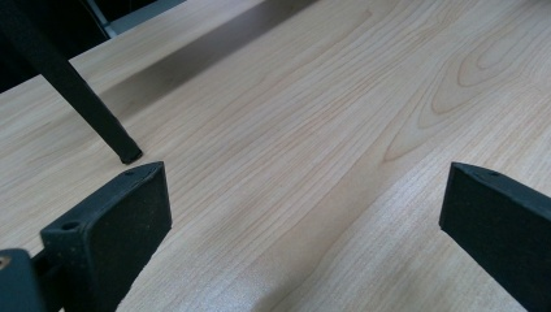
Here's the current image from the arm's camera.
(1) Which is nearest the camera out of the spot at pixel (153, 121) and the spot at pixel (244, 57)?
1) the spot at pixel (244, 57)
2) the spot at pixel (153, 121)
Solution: 2) the spot at pixel (153, 121)
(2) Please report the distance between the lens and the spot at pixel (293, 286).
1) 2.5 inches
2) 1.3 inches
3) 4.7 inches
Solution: 3) 4.7 inches
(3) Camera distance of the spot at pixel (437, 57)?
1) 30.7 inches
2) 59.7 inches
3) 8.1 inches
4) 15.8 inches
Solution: 3) 8.1 inches
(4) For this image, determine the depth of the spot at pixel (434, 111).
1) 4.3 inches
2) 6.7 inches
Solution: 2) 6.7 inches
